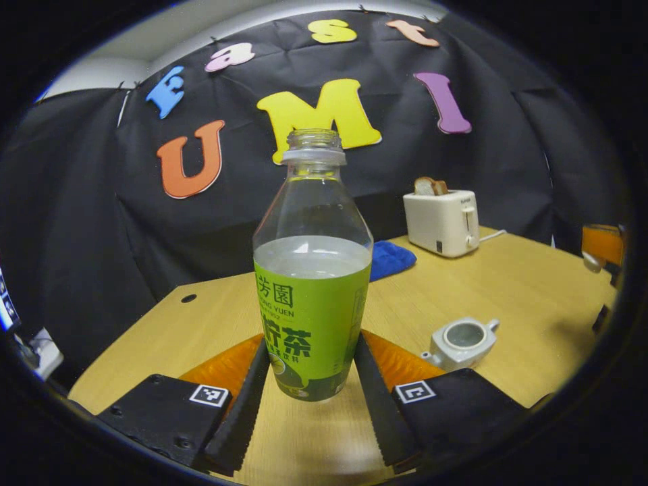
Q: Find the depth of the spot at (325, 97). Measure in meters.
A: Approximately 0.535 m
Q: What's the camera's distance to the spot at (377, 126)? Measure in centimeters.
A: Approximately 56.0 cm
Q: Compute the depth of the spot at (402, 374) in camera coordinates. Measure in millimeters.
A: Approximately 81 mm
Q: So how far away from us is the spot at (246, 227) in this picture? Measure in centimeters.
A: Approximately 62.9 cm
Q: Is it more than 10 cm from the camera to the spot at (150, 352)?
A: Yes
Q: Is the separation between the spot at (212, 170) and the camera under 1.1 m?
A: Yes
